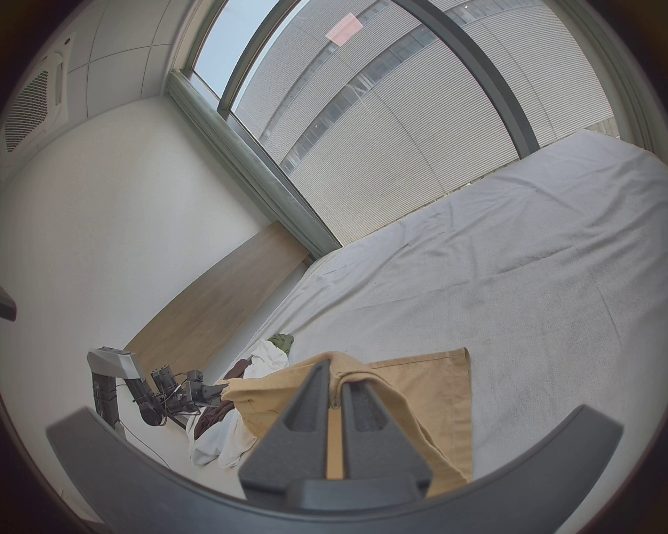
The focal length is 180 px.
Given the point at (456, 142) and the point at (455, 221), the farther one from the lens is the point at (456, 142).
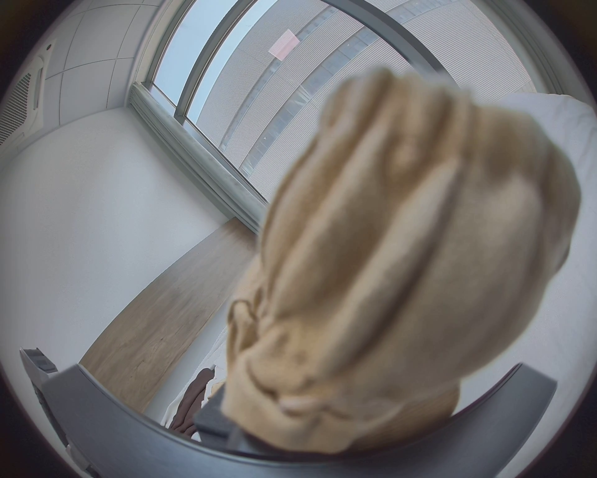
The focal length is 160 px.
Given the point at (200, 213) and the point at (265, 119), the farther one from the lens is the point at (200, 213).
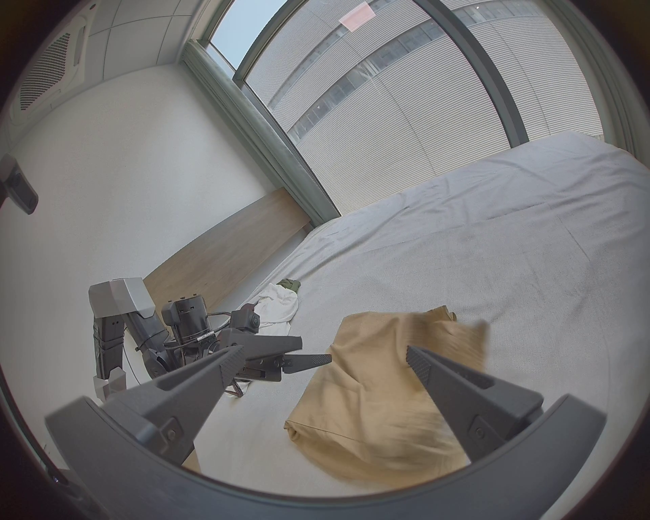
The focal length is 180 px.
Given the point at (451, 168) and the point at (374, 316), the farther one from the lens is the point at (451, 168).
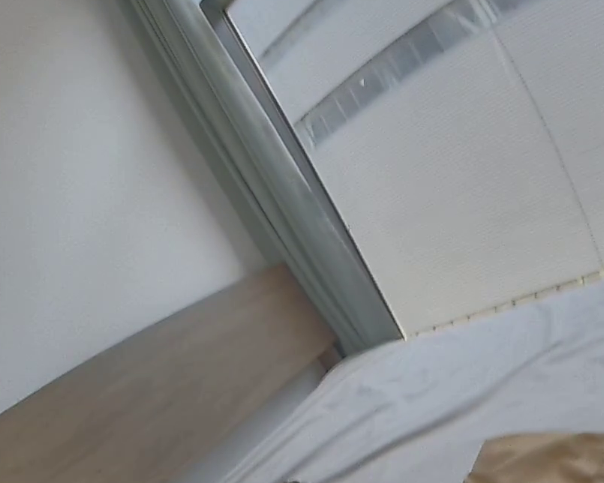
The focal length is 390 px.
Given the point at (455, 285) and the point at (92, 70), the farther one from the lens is the point at (92, 70).
